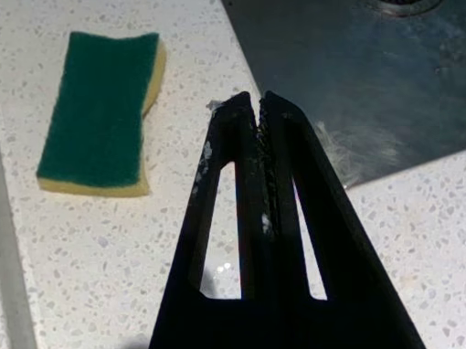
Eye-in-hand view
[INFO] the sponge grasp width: 5.9 cm.
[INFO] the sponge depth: 36.8 cm.
